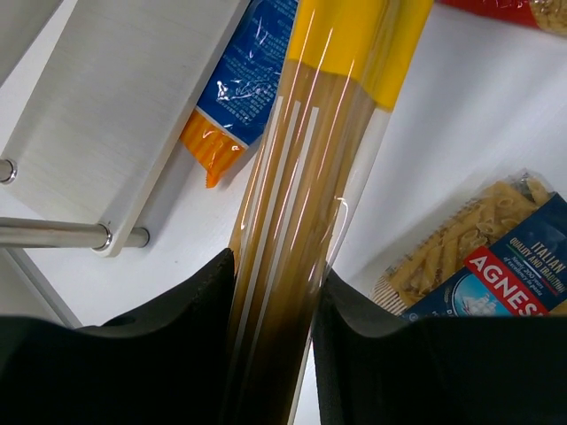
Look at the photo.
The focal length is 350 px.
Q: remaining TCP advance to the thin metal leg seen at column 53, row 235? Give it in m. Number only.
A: 0.095
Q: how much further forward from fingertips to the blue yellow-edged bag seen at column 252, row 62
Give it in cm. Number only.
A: 27.8
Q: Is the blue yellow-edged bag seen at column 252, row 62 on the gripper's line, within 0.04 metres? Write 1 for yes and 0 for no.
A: 0
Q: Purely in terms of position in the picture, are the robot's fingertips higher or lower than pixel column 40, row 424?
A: higher
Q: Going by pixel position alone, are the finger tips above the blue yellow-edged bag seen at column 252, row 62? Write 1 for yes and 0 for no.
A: 0
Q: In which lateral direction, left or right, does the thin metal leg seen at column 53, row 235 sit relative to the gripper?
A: left
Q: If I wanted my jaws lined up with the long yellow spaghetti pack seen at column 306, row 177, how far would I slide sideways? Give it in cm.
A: right: 1.3
